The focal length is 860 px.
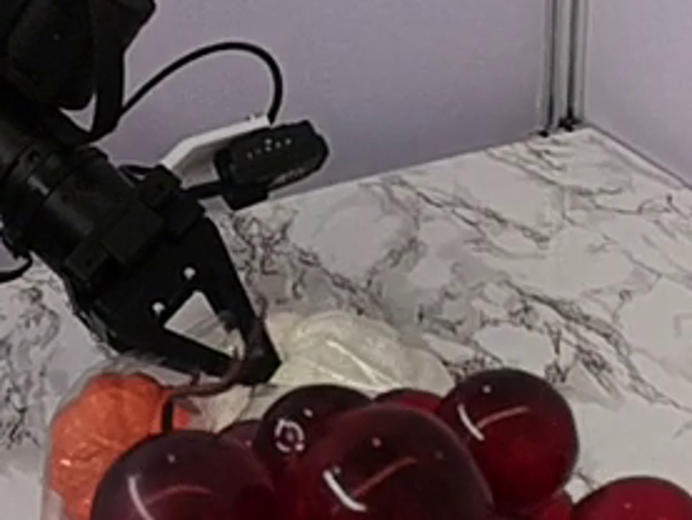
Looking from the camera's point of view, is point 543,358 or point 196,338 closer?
point 196,338

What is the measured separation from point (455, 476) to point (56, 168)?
0.333m

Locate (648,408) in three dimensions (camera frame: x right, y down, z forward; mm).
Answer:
(169, 82, 456)

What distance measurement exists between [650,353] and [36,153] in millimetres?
364

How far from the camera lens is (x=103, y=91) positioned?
0.384 meters

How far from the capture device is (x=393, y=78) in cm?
80.2

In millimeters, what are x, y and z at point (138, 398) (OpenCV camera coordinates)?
(-93, 60, 372)

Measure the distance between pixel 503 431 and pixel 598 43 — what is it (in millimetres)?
771

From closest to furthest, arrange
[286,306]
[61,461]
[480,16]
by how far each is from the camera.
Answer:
[61,461] → [286,306] → [480,16]

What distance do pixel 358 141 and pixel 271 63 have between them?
124mm

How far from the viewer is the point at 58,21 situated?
0.358 metres

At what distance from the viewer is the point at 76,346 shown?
0.556m

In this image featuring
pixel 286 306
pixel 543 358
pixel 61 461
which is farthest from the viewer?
pixel 286 306

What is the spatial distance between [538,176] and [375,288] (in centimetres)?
21.7

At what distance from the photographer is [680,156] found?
2.369ft

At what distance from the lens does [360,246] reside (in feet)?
2.084

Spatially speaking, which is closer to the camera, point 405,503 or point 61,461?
point 405,503

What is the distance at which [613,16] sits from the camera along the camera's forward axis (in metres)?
0.773

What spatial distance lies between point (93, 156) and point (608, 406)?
0.997 feet

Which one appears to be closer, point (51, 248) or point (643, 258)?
point (51, 248)

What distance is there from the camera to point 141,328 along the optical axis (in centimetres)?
37.8

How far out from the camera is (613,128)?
81.5 centimetres

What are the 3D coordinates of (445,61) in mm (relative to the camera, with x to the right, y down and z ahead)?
(94, -193, 816)
